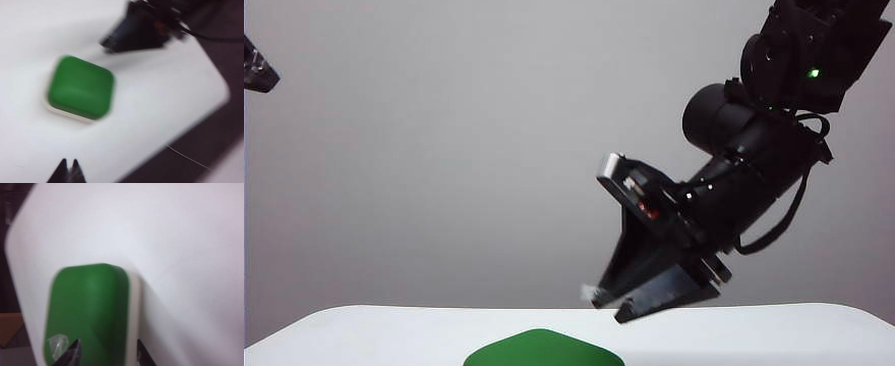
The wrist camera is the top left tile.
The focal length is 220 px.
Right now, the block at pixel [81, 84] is 24 centimetres from the gripper tips.
